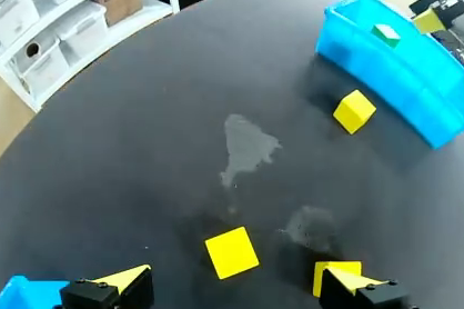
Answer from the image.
**How wide should I open the fingers to get around the yellow cube at [231, 251] (cm)? Tell me briefly.**
Approximately 3.1 centimeters.

